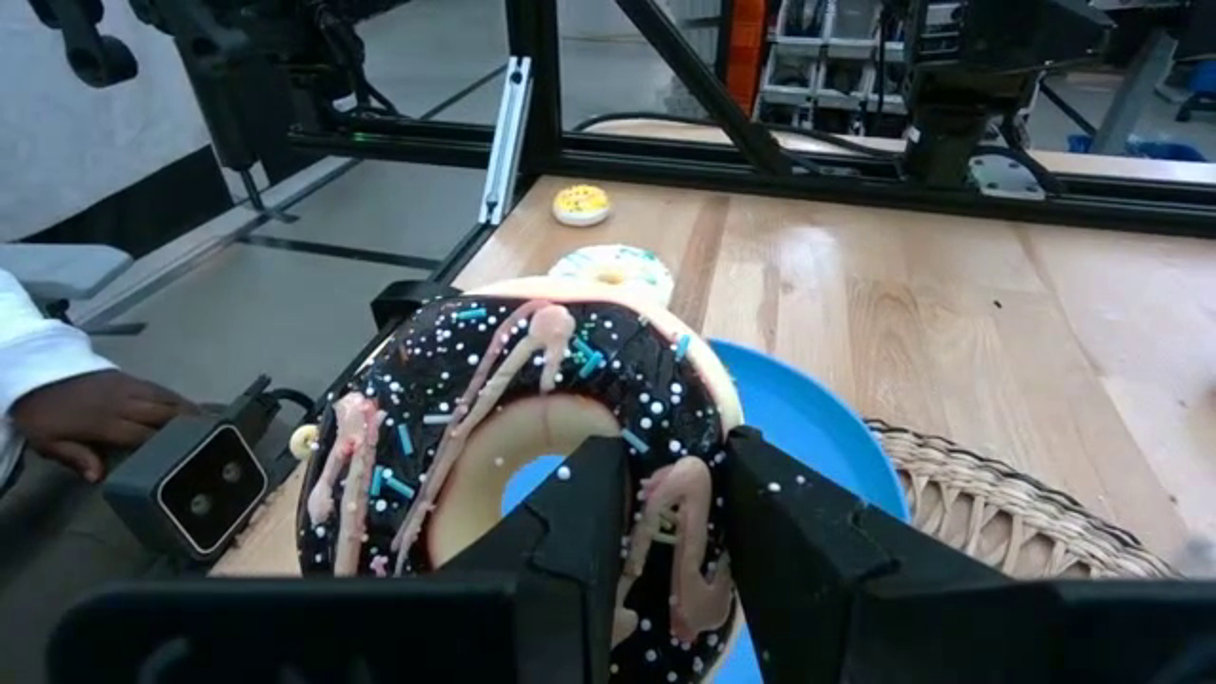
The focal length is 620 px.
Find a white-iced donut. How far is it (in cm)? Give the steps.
Position in the image: (622, 266)
Edges: (568, 254), (672, 283)
Size in the image = √((672 − 568)² + (283 − 254)²) = 108 px
Real size ≈ 7.4 cm
Depth = focal length × real size / size in the image = 620 × 7.4 / 108 = 42.5 cm
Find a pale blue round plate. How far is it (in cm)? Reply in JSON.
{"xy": [804, 418], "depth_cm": 29.3}
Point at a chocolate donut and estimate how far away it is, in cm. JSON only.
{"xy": [529, 363], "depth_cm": 9.8}
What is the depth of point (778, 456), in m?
0.091
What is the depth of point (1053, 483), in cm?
29.8
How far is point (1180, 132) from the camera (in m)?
2.899
